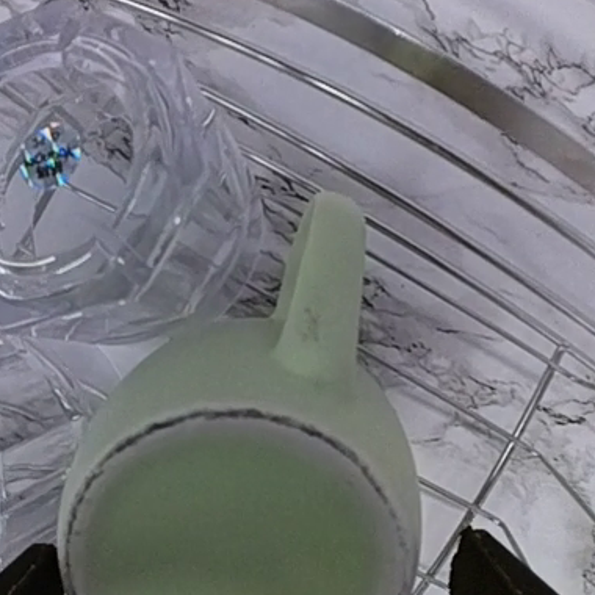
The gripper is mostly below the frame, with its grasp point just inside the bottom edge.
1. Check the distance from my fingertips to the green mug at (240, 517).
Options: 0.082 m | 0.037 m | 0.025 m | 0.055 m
0.025 m
